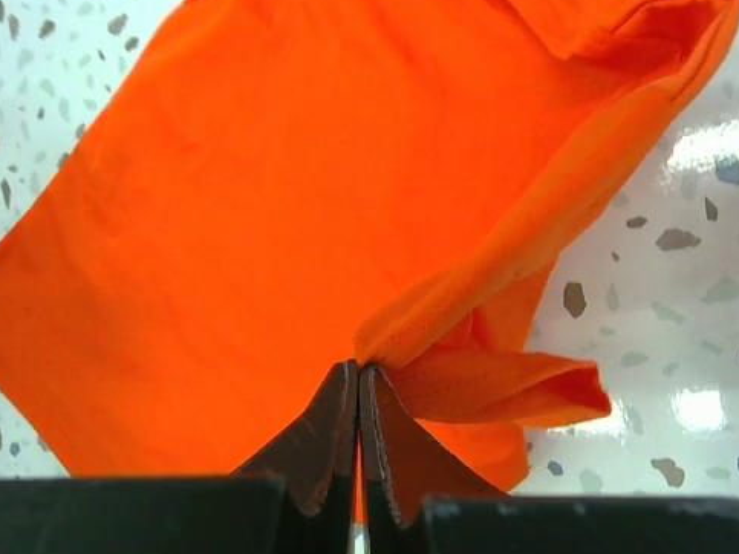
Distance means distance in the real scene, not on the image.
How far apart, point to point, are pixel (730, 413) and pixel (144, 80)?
17.1 inches.

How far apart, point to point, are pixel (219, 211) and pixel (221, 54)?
4.3 inches.

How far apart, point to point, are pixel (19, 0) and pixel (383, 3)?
13.1 inches.

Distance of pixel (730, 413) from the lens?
12.5 inches.

